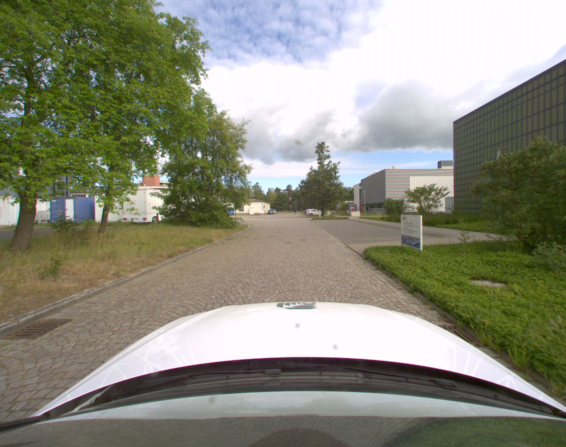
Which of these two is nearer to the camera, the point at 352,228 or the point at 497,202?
the point at 497,202

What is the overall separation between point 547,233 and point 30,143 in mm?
13044

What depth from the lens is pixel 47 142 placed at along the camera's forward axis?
6123 millimetres

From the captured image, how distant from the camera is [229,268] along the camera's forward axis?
6731 mm

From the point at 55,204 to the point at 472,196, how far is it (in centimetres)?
3329

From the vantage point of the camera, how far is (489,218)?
25.5ft

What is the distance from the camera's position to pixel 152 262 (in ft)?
23.1

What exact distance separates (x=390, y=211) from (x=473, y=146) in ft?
42.3

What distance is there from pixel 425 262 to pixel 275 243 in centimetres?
657

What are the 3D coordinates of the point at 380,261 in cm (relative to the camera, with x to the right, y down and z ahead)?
(261, 100, 644)

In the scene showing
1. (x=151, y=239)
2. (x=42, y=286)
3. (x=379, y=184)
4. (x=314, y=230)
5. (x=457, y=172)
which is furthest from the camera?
(x=379, y=184)

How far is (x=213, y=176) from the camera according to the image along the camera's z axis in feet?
48.3

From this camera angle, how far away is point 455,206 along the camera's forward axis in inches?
756

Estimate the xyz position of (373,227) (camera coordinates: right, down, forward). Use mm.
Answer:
(6812, 308, 17988)

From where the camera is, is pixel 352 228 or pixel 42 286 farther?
pixel 352 228

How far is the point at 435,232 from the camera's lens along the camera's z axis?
12659mm

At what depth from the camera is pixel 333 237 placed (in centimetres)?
1355

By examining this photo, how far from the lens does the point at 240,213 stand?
73.3 meters

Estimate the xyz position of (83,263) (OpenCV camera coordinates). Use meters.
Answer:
(-4.86, 0.96, 6.16)

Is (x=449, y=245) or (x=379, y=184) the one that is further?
(x=379, y=184)

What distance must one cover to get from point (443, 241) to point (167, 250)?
10.8m

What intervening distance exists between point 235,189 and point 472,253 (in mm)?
14481

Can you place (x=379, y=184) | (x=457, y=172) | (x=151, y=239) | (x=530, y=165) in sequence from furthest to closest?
(x=379, y=184) → (x=457, y=172) → (x=151, y=239) → (x=530, y=165)
